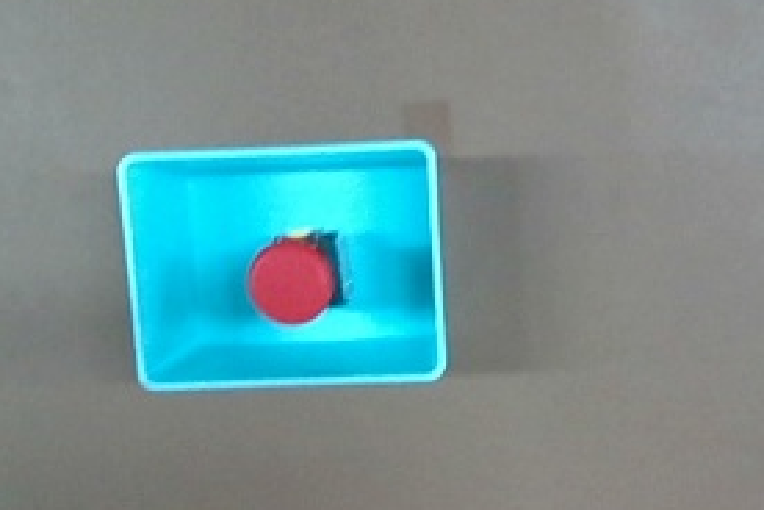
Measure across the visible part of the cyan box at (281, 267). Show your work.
Real span ≈ 15.5 cm
Opposite edges: (129, 274), (442, 260)
Apparent span = sqrt((442 - 129)^2 + (274 - 260)^2) = 313 px
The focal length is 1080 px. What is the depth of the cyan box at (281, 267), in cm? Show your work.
Depth = focal length * real span / apparent span = 1080 * 15.5 / 313 = 53.5 cm
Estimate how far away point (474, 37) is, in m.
0.535
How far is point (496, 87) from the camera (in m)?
0.540
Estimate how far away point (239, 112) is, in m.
0.545
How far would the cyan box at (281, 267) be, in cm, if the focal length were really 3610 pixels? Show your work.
Depth = focal length * real span / apparent span = 3610 * 15.5 / 313 = 178.8 cm
